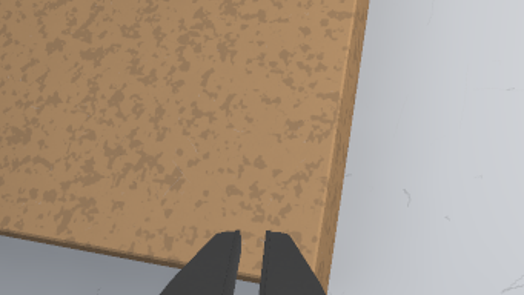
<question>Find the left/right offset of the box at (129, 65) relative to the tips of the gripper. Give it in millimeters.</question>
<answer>Best guess: 54 millimeters left.</answer>
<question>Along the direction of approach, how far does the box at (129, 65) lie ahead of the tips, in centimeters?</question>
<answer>The box at (129, 65): 9.3 centimeters.</answer>
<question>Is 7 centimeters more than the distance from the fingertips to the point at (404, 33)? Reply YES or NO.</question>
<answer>NO.</answer>
